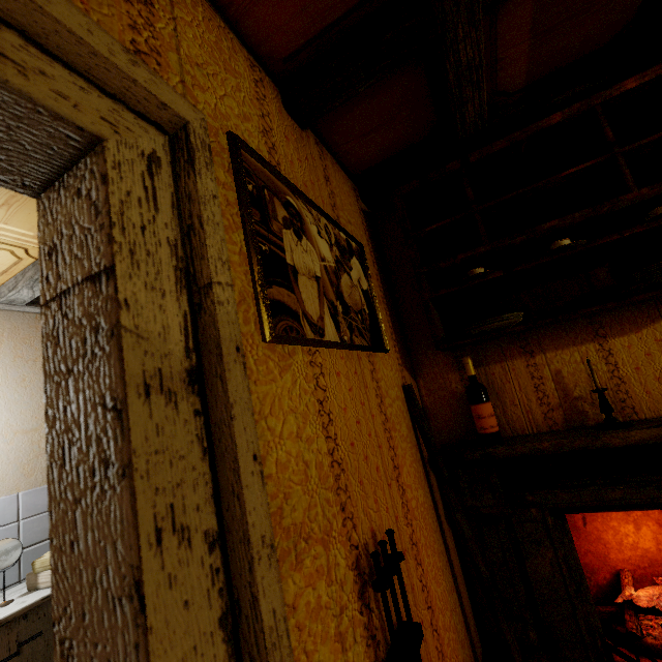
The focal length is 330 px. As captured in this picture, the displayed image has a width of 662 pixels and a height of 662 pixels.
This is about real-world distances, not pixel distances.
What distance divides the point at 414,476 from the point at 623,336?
4.07 ft

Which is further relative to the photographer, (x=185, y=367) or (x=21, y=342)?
(x=21, y=342)

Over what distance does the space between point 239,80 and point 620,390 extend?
211 cm

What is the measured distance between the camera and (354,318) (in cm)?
138

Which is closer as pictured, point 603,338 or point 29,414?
point 603,338

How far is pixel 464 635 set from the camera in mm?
1518

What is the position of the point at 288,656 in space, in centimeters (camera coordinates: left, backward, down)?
(7, -53, 52)

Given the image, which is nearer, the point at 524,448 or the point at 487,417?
the point at 524,448

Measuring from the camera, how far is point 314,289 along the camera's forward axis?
1.12 m

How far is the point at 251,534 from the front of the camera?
54cm

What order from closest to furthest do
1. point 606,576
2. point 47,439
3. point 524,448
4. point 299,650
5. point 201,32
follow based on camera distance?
point 47,439
point 299,650
point 201,32
point 524,448
point 606,576

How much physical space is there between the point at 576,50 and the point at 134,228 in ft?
6.78

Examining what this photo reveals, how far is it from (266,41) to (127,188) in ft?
3.41

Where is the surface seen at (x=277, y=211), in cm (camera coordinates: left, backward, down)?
(17, -104, -37)

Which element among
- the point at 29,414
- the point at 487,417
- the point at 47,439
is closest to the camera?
the point at 47,439

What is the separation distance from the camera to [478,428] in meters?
1.76

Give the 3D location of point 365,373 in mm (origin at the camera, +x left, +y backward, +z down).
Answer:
(-140, -1333, 173)

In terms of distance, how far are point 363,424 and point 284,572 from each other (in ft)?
1.91

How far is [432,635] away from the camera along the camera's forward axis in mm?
1196

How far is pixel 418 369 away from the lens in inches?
81.0

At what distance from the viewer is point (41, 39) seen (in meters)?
0.49

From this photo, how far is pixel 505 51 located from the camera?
144 centimetres

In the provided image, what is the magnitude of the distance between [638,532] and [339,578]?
7.08ft
